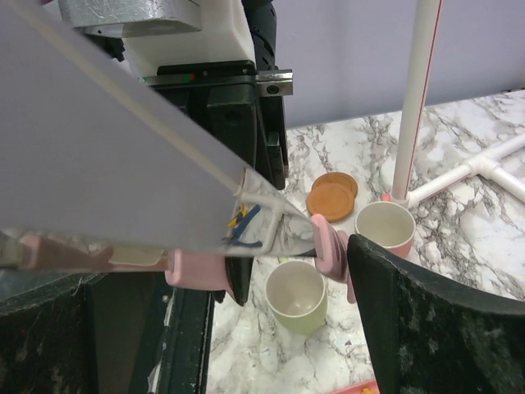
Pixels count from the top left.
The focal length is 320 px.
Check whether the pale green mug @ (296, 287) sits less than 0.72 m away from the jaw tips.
Yes

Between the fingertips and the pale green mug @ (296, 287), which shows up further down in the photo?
The pale green mug @ (296, 287)

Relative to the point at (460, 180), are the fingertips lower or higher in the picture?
Lower

